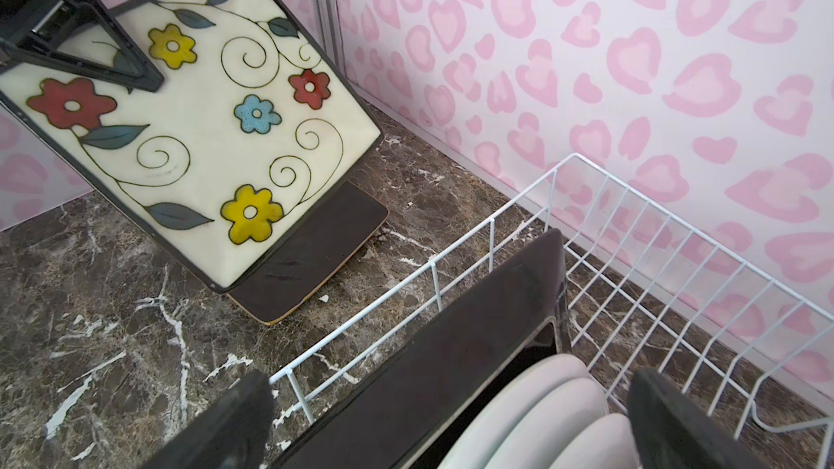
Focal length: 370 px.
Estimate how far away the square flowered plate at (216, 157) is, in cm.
30.9
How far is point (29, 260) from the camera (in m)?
0.446
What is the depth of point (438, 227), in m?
0.521
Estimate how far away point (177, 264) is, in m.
0.455
